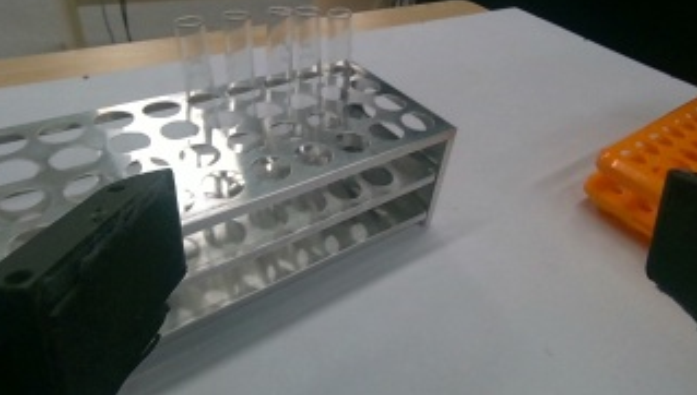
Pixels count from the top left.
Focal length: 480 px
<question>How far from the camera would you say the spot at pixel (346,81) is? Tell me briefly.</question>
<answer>11.6 inches.</answer>
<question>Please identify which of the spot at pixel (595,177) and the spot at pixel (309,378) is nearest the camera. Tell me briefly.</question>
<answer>The closer one is the spot at pixel (309,378).</answer>
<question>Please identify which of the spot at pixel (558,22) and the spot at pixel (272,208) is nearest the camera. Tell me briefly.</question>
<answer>The spot at pixel (272,208), by the look of it.</answer>
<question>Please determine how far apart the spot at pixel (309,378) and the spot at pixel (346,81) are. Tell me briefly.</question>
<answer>6.8 inches or so.</answer>
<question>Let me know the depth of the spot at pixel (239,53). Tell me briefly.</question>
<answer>10.0 inches.</answer>
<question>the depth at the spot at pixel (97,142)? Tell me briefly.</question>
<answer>Its depth is about 8.7 inches.</answer>
